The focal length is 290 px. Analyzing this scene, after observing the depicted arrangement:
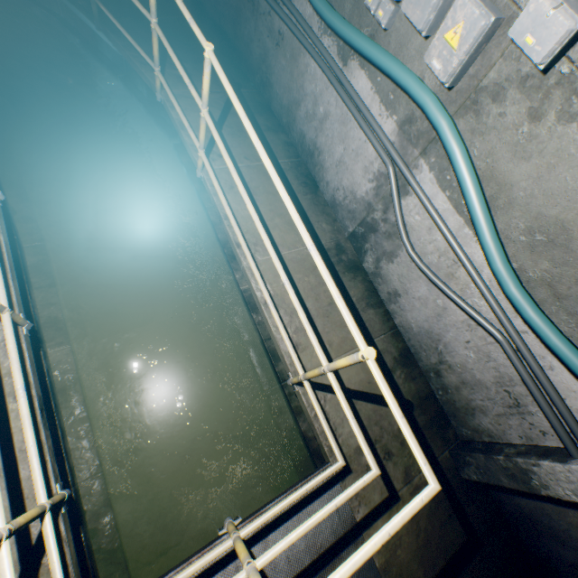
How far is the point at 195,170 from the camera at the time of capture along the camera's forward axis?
4109 mm

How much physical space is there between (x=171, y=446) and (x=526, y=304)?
11.0 feet

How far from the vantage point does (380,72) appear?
254 cm

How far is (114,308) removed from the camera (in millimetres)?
3322

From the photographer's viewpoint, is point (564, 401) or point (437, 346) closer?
point (564, 401)

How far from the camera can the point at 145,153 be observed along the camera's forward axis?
4305mm

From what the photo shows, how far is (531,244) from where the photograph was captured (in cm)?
195

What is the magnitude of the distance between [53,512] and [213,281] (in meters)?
2.57

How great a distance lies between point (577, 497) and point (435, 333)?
55.8 inches

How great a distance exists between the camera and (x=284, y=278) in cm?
219

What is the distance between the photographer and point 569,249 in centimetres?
178

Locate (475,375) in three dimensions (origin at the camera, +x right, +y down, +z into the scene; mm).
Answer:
(1686, 780, 2613)

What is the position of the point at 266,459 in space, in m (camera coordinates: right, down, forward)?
(-0.25, 1.89, 3.21)

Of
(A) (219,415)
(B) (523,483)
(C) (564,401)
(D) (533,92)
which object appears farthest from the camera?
(A) (219,415)

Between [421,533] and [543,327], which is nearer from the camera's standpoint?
[543,327]

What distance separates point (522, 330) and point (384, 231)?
1474 millimetres

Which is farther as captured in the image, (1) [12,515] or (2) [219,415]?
(2) [219,415]

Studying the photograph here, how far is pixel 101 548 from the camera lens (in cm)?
243

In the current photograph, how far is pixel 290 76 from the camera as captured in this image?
11.6 ft

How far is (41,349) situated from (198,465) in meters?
1.88

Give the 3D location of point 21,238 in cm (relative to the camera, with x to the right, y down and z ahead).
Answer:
(-292, -55, 315)

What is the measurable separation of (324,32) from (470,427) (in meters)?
4.19

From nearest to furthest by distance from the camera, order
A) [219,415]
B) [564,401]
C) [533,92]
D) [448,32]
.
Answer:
[533,92] < [448,32] < [564,401] < [219,415]
